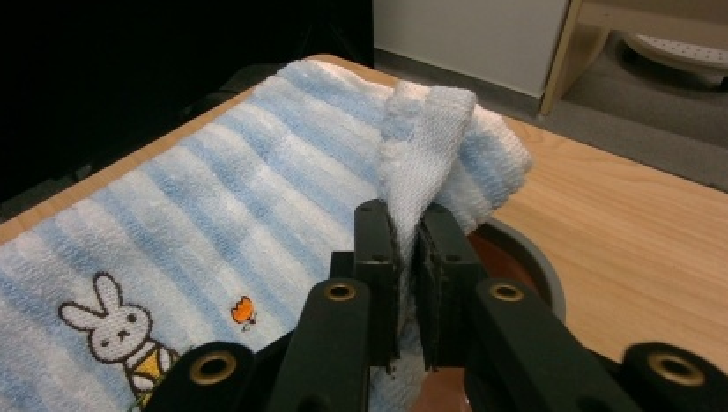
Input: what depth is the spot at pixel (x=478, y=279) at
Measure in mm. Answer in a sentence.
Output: Along the camera's viewing axis, the spot at pixel (x=478, y=279) is 75 mm out.
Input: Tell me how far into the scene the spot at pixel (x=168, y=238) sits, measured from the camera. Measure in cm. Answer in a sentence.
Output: Relative to the camera, the spot at pixel (x=168, y=238) sits at a depth of 12.4 cm.
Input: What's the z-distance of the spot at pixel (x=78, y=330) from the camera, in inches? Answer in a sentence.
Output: From the lens, the spot at pixel (x=78, y=330) is about 4.1 in away.
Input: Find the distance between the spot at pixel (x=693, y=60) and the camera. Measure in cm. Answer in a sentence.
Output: The range from the camera to the spot at pixel (x=693, y=60) is 130.0 cm.
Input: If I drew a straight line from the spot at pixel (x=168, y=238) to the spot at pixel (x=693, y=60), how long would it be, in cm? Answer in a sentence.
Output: The 3D distance between the spot at pixel (x=168, y=238) and the spot at pixel (x=693, y=60) comes to 175.1 cm.
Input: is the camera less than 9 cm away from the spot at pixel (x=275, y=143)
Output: no
